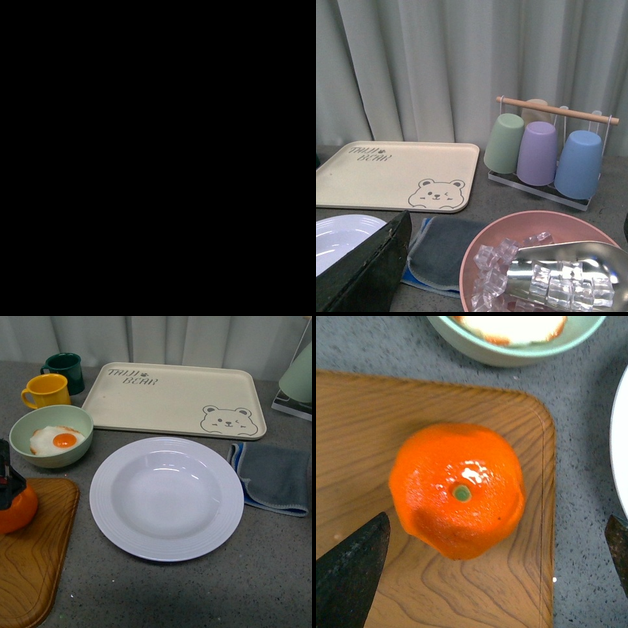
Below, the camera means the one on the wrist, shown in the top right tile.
you're the gripper. is the scoop at x=556, y=274 less than 40 centimetres from your fingertips? yes
